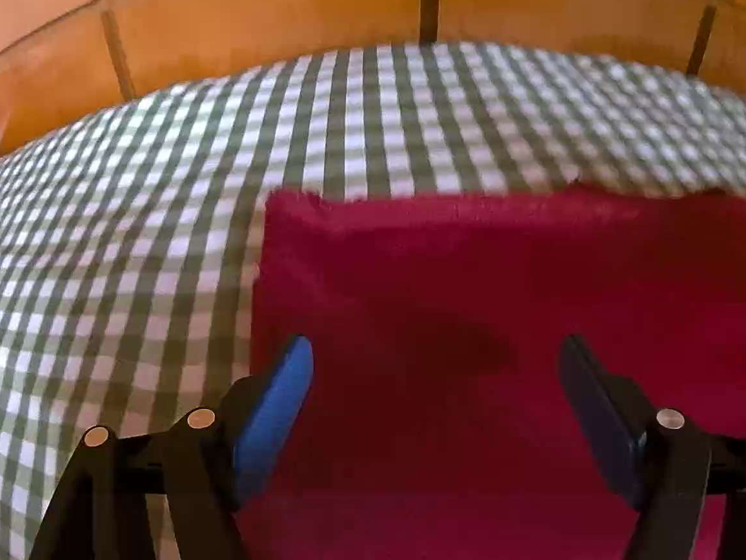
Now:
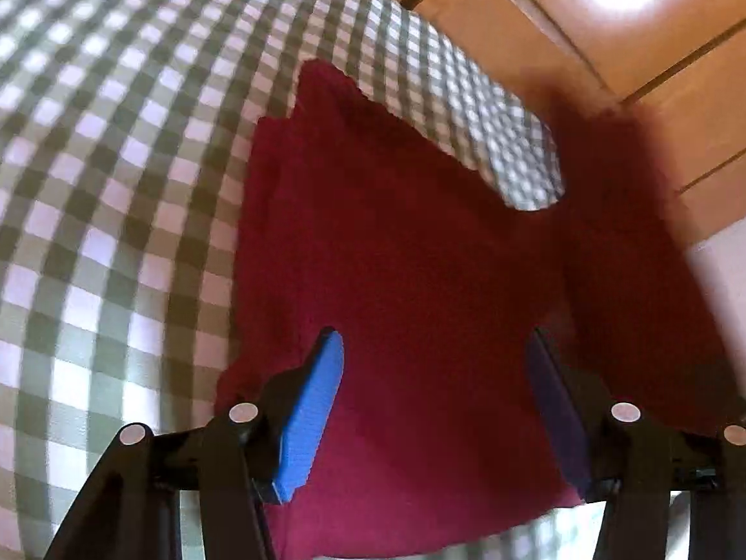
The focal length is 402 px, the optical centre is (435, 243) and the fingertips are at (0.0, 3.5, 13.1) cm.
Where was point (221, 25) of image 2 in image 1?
[210, 195]
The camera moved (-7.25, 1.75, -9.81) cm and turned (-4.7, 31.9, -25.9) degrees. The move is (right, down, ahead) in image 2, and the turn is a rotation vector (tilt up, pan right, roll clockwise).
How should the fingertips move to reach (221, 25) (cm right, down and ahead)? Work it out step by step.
In image 1: (210, 195)
Lens distortion: noticeable, but triangulation still works here
Without the rotation = (210, 195) rotated by (4.7, -31.9, 25.9) degrees = (-185, -133)
Disparity in x = -185 - 221 = -406 px
Pixels from centre = -185 - 435 = -620 px
Depth = (focal length * move right - pixels from centre * move ahead) / disparity = (402 * (-7.25) - (-620) * (-9.81)) / (-406) = (-2914.5 - 6082.2) / (-406) = -8996.7 / (-406) = 22.2 cm
Right of the camera ~ -15.2 cm
Down from the camera ~ -15.4 cm
From the fingertips = (right, down, depth) - fingertips = (-15.2, -15.4, 22.2) - (0.0, 3.5, 13.1) = (-15.2, -18.9, 9.1) cm
Between the fingers? no
